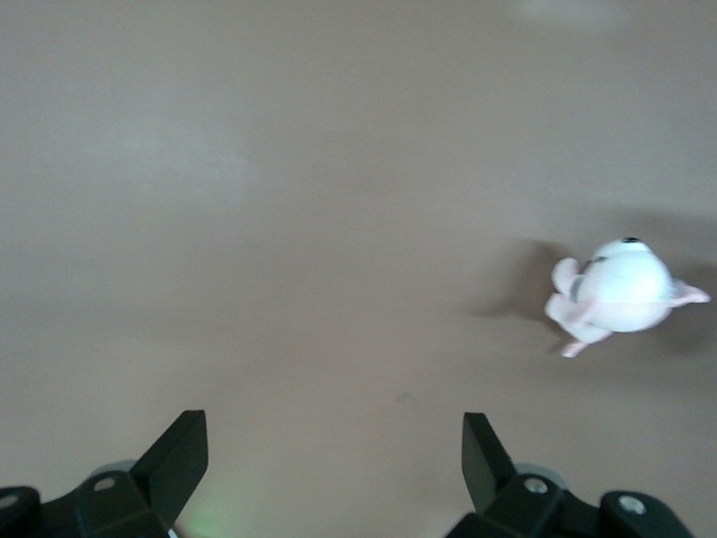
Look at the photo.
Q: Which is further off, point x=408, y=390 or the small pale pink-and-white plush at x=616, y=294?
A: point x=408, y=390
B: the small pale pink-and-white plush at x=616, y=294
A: A: point x=408, y=390
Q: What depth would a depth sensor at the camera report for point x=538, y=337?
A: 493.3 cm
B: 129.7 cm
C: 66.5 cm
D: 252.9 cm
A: C: 66.5 cm
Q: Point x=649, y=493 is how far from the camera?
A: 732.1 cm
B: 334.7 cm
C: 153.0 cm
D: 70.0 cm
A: D: 70.0 cm
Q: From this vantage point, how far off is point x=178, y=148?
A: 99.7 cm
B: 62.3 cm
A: B: 62.3 cm
